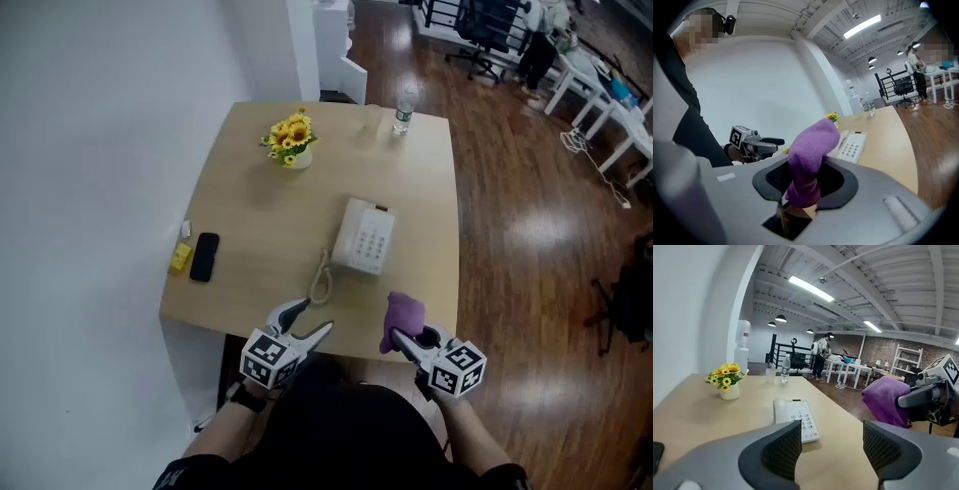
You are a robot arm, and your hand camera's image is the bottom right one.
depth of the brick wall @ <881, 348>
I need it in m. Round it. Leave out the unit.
4.1
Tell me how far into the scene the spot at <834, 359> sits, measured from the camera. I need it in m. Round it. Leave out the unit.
3.6
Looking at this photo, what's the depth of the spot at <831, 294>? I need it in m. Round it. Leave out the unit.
3.1
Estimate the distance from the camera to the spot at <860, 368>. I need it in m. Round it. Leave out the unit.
3.0
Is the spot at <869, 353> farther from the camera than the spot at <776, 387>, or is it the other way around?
spot at <869, 353>
